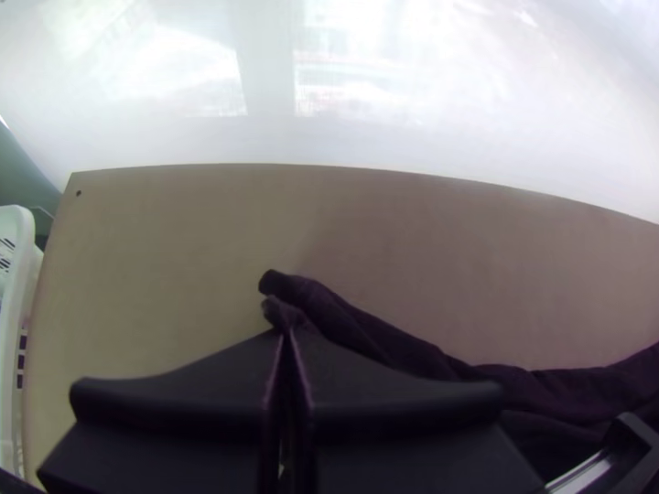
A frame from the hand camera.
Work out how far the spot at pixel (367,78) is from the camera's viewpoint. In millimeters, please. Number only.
412
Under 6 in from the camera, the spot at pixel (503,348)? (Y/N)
N.
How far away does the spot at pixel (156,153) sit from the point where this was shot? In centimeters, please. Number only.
52.5
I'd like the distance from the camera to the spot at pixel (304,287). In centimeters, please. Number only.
20.5
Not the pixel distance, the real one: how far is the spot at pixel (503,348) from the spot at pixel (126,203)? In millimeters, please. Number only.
335
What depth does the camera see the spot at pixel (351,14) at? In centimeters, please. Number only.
31.8
